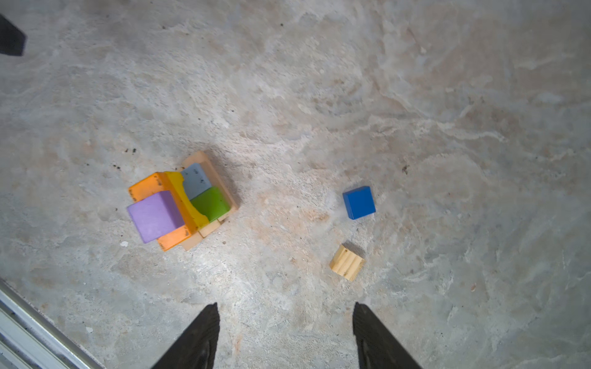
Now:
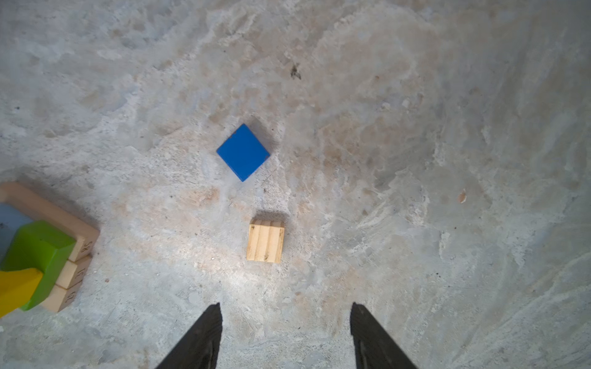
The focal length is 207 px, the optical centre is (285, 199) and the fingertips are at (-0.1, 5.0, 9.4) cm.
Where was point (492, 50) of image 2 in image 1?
[514, 208]
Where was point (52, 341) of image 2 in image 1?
[158, 269]
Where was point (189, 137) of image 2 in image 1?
[327, 176]
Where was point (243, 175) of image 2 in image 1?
[355, 216]
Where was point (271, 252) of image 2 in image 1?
[350, 272]
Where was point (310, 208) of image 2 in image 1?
[380, 253]
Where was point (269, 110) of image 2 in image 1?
[381, 183]
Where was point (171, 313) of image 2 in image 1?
[255, 286]
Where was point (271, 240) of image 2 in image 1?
[353, 264]
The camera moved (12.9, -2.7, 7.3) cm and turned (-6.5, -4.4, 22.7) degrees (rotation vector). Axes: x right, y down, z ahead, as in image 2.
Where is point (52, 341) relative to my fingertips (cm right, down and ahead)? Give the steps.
Match in image 1: (158, 269)
Lens distortion: small
Corrected for the turn = (158, 269) rotated by (6.5, 4.4, -22.7) degrees = (212, 279)
Parallax in x = 212 - 52 = 160 px
Pixels from centre = 212 - 285 = -73 px
Depth = (focal length * move right - pixels from centre * move ahead) / parallax = (207 * 12.9 - (-73) * 7.3) / 160 = (2670.3 - (-532.9)) / 160 = 3203.2 / 160 = 20.0 cm
Right of the camera ~ -22.7 cm
Down from the camera ~ 12.8 cm
Offset = (right, down, depth) - fingertips = (-22.7, 12.8, 20.0) - (-0.1, 5.0, 9.4) = (-22.6, 7.8, 10.6) cm
Is that point where the fingertips would close? no
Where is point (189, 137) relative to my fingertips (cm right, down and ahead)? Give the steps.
Match in image 1: (327, 176)
Lens distortion: small
Corrected for the turn = (327, 176) rotated by (6.5, 4.4, -22.7) degrees = (327, 133)
Parallax in x = 327 - 189 = 138 px
Pixels from centre = 327 - 285 = 42 px
Depth = (focal length * move right - pixels from centre * move ahead) / parallax = (207 * 12.9 - 42 * 7.3) / 138 = (2670.3 - 306.6) / 138 = 2363.7 / 138 = 17.1 cm
Right of the camera ~ -7.9 cm
Down from the camera ~ -4.8 cm
Offset = (right, down, depth) - fingertips = (-7.9, -4.8, 17.1) - (-0.1, 5.0, 9.4) = (-7.8, -9.8, 7.7) cm
Is that point where the fingertips would close? no
